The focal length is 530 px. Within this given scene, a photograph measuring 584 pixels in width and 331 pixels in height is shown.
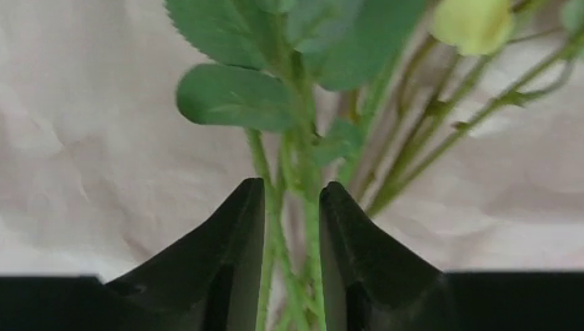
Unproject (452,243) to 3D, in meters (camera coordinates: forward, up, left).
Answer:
(0.216, -0.031, -0.065)

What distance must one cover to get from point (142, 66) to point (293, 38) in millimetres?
76

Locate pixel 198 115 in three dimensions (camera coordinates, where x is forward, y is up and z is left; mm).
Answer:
(167, 16, 29)

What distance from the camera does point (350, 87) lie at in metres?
0.171

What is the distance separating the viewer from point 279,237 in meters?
0.204

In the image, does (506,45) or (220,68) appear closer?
(220,68)

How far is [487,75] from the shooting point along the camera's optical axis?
7.90 inches

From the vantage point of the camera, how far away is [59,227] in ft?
0.692

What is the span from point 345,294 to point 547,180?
164 mm

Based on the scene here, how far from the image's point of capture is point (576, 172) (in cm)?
20.6

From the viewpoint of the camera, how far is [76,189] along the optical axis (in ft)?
0.687

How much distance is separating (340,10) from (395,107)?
0.189 ft

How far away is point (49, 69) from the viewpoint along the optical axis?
0.201 metres

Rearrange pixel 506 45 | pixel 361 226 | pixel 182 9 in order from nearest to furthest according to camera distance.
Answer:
pixel 361 226 < pixel 182 9 < pixel 506 45

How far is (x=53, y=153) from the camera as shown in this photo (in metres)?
0.206

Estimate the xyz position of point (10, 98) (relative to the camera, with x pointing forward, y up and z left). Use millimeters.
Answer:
(200, 25, 106)

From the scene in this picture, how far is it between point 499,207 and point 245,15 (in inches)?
5.03

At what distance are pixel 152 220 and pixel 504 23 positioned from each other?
0.491 ft

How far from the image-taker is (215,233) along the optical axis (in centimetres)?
10.3

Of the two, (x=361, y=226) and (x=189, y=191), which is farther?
(x=189, y=191)

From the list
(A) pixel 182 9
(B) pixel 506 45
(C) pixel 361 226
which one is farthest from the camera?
(B) pixel 506 45

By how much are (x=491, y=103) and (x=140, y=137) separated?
13.4 cm

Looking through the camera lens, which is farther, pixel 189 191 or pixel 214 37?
pixel 189 191
